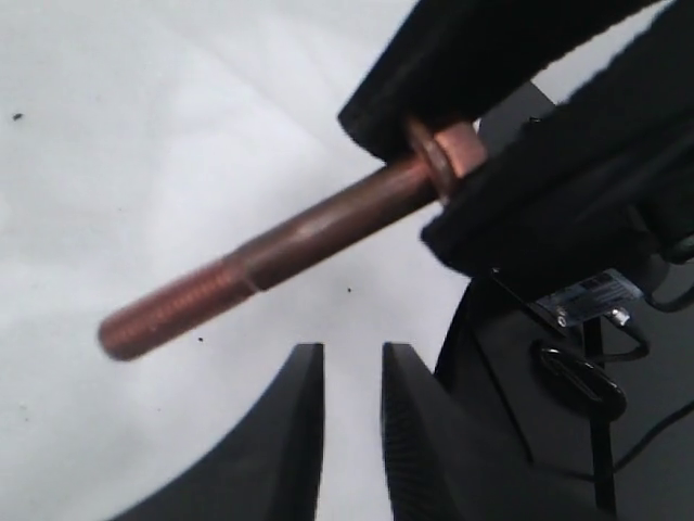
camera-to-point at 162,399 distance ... 209 mm
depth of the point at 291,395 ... 91 mm
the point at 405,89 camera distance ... 89 mm
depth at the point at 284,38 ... 361 mm
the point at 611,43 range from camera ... 554 mm
